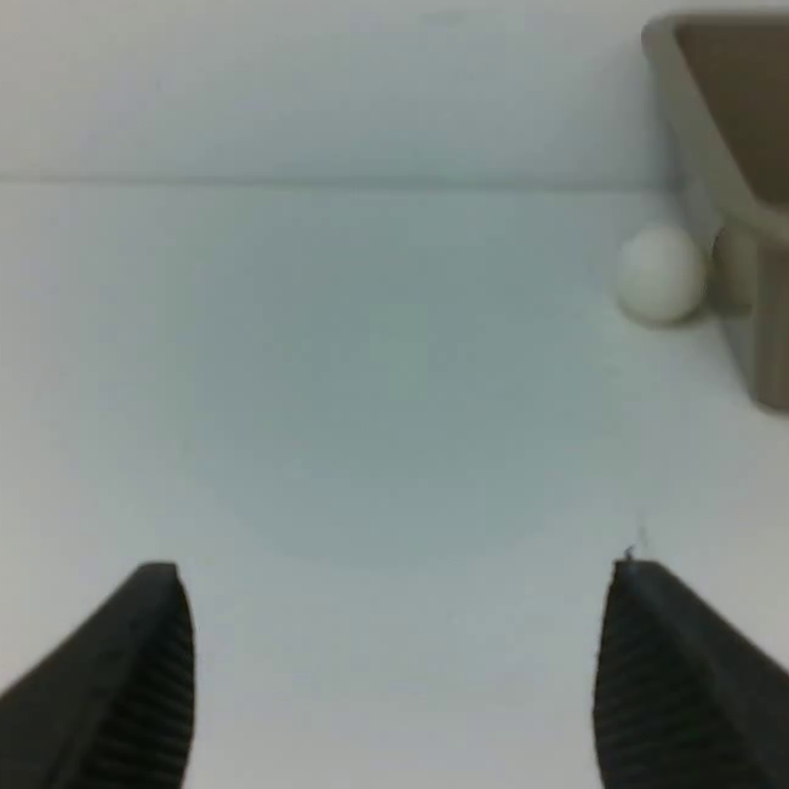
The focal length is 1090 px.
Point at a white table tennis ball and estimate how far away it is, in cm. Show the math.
Pixel: (663, 269)
Endpoints: (661, 224), (661, 324)
Size in the image = 324 - 224 = 100 px
Physical size: about 4.3 cm
Distance = focal length * physical size / size in the image = 1090 * 4.3 / 100 = 46.9 cm
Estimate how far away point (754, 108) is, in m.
0.537
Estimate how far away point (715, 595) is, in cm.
35.5
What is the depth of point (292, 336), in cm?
47.4
